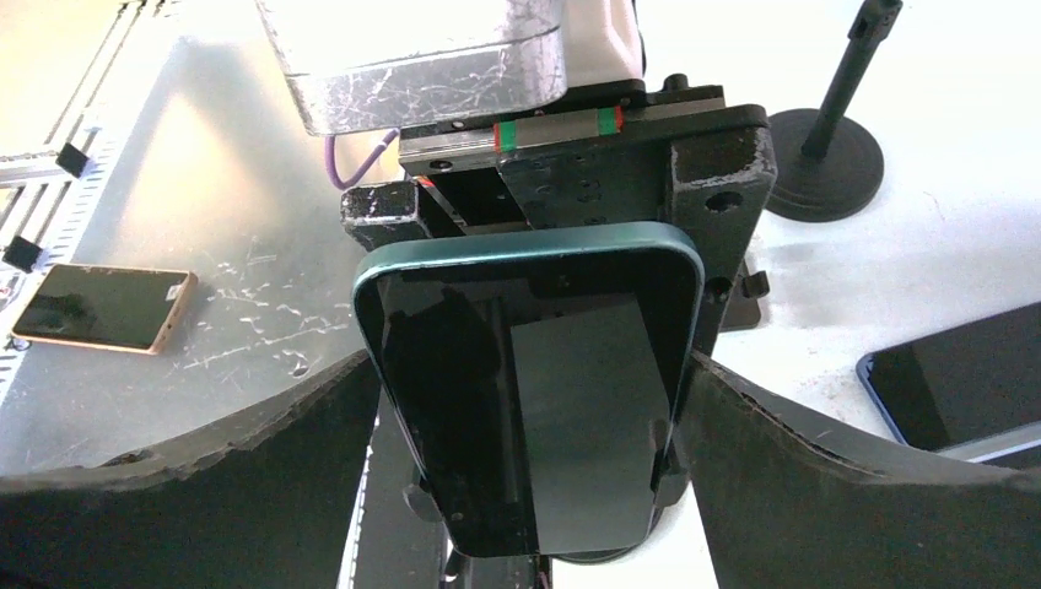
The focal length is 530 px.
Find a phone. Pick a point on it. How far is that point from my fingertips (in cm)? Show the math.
Where the fingertips would meet: pixel (522, 359), depth ≈ 14.9 cm
Phone: pixel (529, 324), depth ≈ 11.4 cm
Ahead = object depth − fingertip depth = 11.4 − 14.9 = -3.5 cm
Right of the fingertips ≈ 0.2 cm
Down from the fingertips ≈ -1.2 cm
Straight-line distance = √(ahead² + right² + down²) = √((-3.5)² + 0.2² + (-1.2)²) = 3.7 cm
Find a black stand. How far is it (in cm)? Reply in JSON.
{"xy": [829, 152], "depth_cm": 43.0}
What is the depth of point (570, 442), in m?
0.14
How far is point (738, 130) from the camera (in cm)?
11.2
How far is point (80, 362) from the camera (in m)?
0.46
